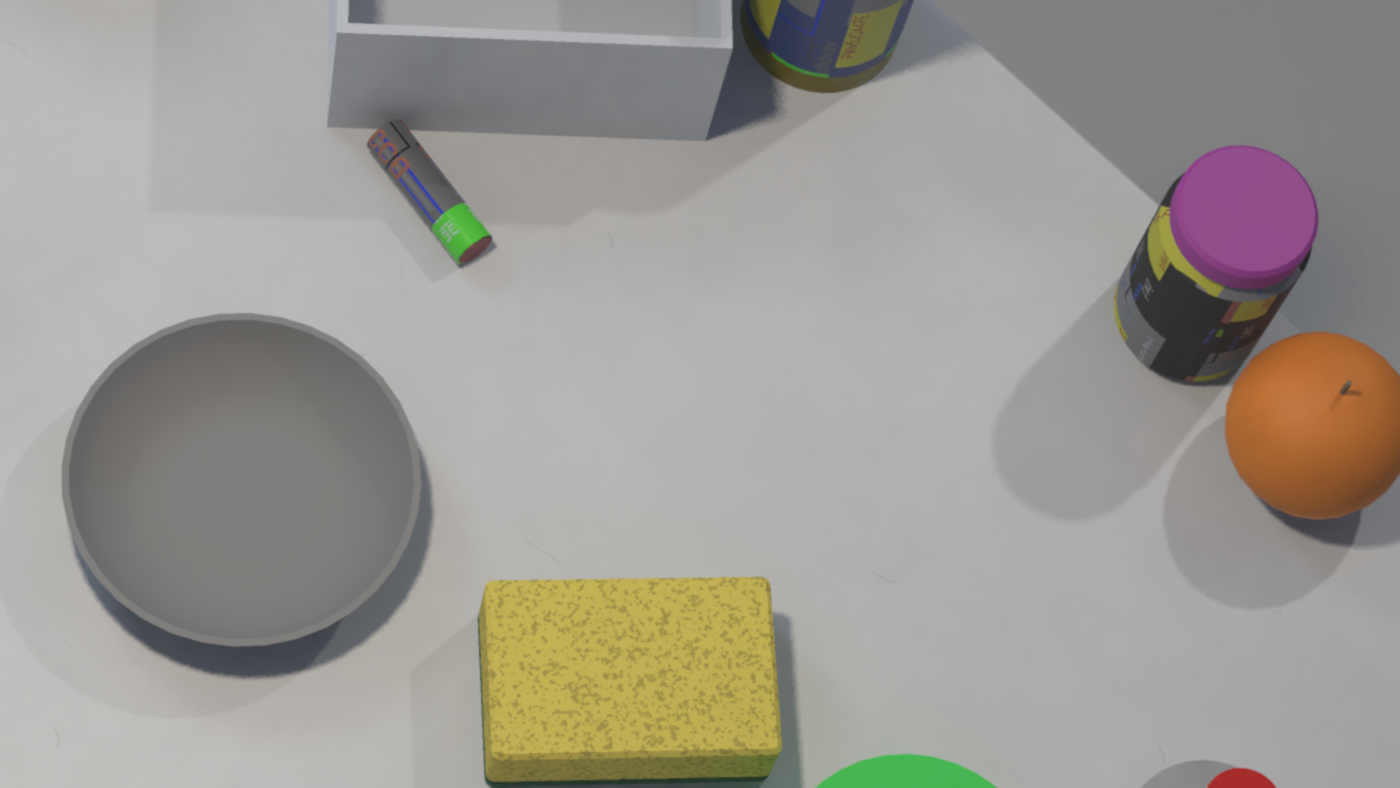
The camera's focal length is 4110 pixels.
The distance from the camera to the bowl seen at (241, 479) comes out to 5 ft.
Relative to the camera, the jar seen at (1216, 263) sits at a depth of 5 ft.
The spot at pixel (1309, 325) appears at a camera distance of 8 ft.
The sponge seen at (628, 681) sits 5 ft from the camera.
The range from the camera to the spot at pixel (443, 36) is 5 ft.
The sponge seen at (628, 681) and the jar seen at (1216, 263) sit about 1 ft from each other.
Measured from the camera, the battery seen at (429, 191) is 6 ft away.
